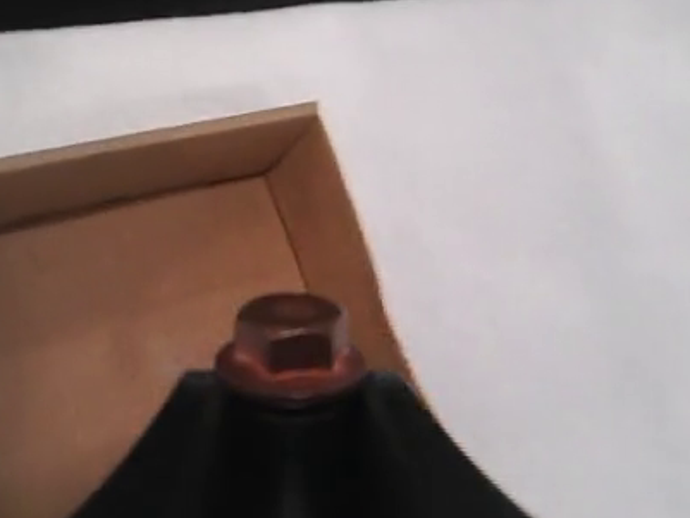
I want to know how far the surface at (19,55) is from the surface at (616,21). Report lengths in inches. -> approx. 11.1 in
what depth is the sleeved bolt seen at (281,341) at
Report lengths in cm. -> approx. 10.3 cm
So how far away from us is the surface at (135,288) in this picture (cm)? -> approx. 26.6 cm
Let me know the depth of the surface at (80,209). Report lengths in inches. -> approx. 10.1 in
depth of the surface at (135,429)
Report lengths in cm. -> approx. 25.4 cm
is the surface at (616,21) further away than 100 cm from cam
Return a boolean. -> false
